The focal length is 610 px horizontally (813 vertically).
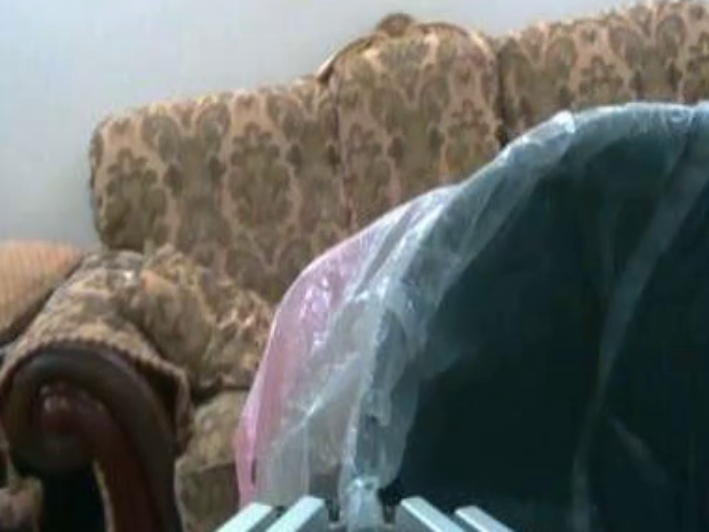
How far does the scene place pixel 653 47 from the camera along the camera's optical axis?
1971 millimetres

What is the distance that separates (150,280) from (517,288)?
1.221 meters

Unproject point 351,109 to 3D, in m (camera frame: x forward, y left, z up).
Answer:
(1.846, 0.016, 0.355)

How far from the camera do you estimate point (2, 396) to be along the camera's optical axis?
46.02 inches

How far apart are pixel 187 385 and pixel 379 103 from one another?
893mm

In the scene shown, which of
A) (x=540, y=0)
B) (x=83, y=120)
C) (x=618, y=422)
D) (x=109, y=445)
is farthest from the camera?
(x=540, y=0)

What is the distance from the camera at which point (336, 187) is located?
1.833 meters

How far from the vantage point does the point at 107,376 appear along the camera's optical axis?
1.203 m

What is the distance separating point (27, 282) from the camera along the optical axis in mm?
1576

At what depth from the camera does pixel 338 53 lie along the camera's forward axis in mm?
1987

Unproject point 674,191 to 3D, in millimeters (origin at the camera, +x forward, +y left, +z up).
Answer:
(293, -149, 26)

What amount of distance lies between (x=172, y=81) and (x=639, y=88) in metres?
1.487

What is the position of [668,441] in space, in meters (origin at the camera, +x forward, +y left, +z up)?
(0.340, -0.171, -0.072)

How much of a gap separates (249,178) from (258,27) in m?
0.477

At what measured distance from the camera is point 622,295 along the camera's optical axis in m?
0.314

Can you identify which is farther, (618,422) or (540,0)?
(540,0)

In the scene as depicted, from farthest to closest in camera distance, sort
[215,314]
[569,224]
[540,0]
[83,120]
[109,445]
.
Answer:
[540,0], [83,120], [215,314], [109,445], [569,224]

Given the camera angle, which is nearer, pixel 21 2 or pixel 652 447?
pixel 652 447

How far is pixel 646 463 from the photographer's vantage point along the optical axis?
1.132 ft

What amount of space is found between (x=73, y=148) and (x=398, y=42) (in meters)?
1.085

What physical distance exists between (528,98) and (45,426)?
1515 millimetres

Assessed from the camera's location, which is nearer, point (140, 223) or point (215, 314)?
point (215, 314)

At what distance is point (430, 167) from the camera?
73.28 inches
